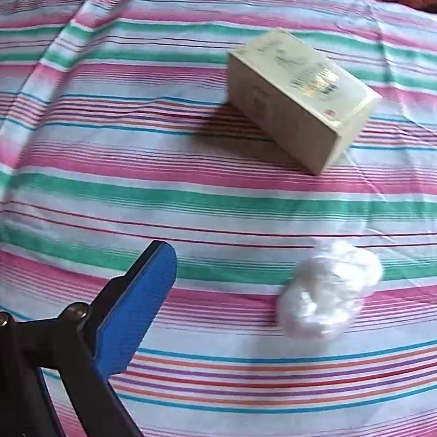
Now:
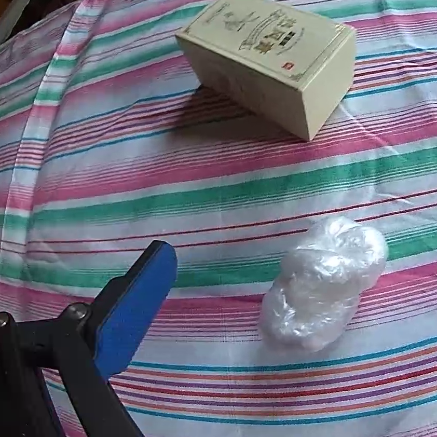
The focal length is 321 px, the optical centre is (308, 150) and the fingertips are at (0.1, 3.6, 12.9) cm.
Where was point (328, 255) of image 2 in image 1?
[345, 265]
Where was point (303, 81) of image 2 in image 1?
[341, 128]
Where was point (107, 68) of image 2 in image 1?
[131, 55]
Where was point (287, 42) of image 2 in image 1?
[329, 92]
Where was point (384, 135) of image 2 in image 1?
[377, 184]
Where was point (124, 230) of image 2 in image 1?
[131, 215]
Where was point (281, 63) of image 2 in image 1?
[324, 108]
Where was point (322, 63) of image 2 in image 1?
[354, 117]
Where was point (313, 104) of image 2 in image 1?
[337, 148]
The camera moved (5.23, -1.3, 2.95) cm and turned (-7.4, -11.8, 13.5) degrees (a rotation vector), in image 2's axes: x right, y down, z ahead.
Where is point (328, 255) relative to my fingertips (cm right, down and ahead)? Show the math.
Match in image 1: (345, 265)
Lens distortion: small
Corrected for the turn = (345, 265) rotated by (7.4, 11.8, -13.5) degrees = (434, 205)
Disparity in x = 434 − 328 = 106 px
Pixels from centre = 434 − 308 = 126 px
Depth = (focal length × move right − pixels from centre × move ahead) / disparity = (321 × 5.23 − 126 × 2.95) / 106 = (1678.83 − 371.7) / 106 = 1307.13 / 106 = 12.3 cm
Right of the camera = (x − centre x) × depth / focal length = (328 − 308) × 12.3 / 321 = 0.8 cm
Down from the camera = (y − centre y) × depth / focal length = (255 − 150) × 12.3 / 321 = 4.0 cm
Offset = (right, down, depth) − fingertips = (0.8, 4.0, 12.3) − (0.1, 3.6, 12.9) = (0.7, 0.4, -0.6) cm
Is that point where the fingertips would close? yes
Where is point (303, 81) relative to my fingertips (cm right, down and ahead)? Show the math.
Match in image 1: (341, 128)
Lens distortion: small
Corrected for the turn = (341, 128) rotated by (7.4, 11.8, -13.5) degrees = (399, 68)
Disparity in x = 399 − 303 = 96 px
Pixels from centre = 399 − 308 = 91 px
Depth = (focal length × move right − pixels from centre × move ahead) / disparity = (321 × 5.23 − 91 × 2.95) / 96 = (1678.83 − 268.45) / 96 = 1410.38 / 96 = 14.7 cm
Right of the camera = (x − centre x) × depth / focal length = (303 − 308) × 14.7 / 321 = -0.2 cm
Down from the camera = (y − centre y) × depth / focal length = (81 − 150) × 14.7 / 321 = -3.2 cm
Offset = (right, down, depth) − fingertips = (-0.2, -3.2, 14.7) − (0.1, 3.6, 12.9) = (-0.3, -6.8, 1.8) cm
Is that point where the fingertips would close? no
